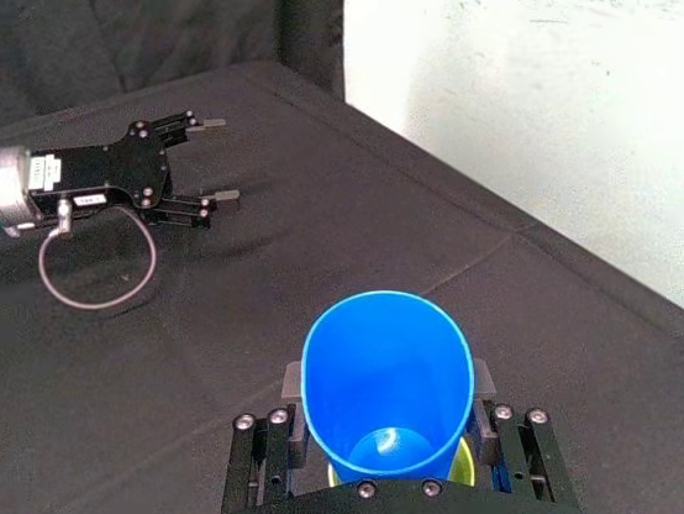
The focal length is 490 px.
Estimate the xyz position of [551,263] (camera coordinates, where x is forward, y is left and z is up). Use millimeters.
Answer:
(430, -188, -6)

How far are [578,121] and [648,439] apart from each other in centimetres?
50.9

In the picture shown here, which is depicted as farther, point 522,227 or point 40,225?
point 522,227

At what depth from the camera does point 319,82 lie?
0.907 m

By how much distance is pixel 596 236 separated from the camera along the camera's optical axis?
0.736 metres

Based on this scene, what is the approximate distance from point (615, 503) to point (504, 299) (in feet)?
0.545

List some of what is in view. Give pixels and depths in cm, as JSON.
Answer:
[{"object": "blue cup", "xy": [389, 374], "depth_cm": 19.8}]

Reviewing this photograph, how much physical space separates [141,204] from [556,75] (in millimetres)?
601

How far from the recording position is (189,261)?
1.505 feet

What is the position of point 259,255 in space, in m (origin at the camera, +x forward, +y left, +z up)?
(0.461, 0.077, 0.002)

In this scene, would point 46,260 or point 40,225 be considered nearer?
point 40,225

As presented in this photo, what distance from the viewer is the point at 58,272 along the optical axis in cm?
45.7

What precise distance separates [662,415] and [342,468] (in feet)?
0.897

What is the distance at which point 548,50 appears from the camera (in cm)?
67.8

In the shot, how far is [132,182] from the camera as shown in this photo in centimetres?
36.9

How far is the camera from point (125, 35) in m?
0.704

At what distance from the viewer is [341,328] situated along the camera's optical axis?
7.19 inches
